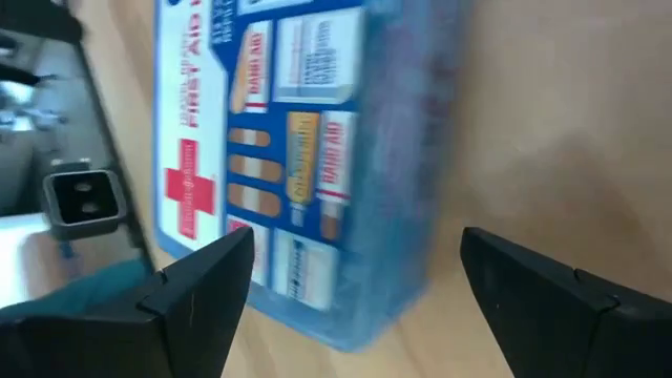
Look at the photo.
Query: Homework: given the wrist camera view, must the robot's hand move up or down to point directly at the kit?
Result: up
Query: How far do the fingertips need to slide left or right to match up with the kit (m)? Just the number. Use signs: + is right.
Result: -0.020
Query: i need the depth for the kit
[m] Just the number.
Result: 0.110
